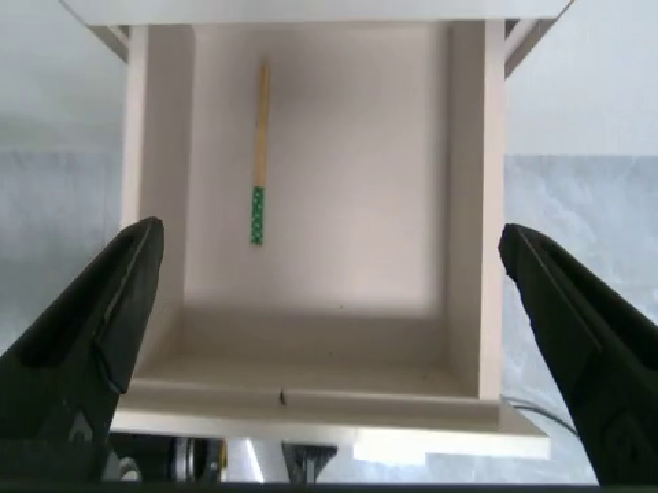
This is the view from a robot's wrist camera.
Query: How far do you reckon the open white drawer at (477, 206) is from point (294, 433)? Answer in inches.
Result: 10.4 in
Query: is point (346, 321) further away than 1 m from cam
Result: no
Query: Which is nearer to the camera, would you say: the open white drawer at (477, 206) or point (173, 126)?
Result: the open white drawer at (477, 206)
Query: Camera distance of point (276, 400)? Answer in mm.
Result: 392 mm
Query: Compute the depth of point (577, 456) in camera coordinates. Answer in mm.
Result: 894 mm
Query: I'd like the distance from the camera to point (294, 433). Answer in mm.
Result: 355 mm
